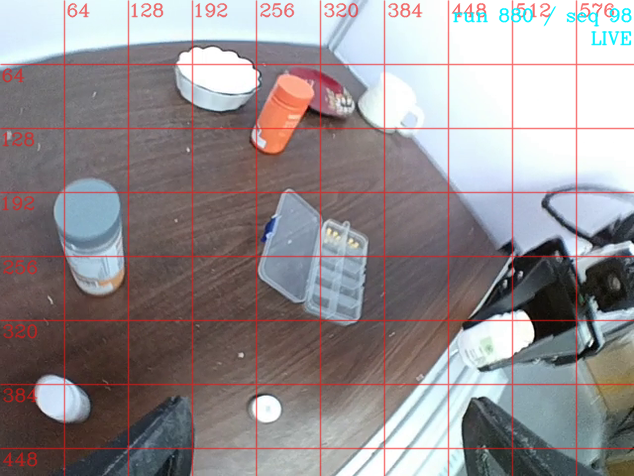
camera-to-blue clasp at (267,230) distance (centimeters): 35.8
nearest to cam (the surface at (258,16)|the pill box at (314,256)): pill box at (314,256)
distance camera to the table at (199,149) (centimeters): 40.8
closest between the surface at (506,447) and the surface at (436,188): surface at (506,447)
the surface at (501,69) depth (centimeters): 57.9
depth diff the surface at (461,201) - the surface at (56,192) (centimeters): 39.5
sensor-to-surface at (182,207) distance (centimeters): 35.5
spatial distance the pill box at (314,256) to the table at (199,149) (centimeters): 20.9
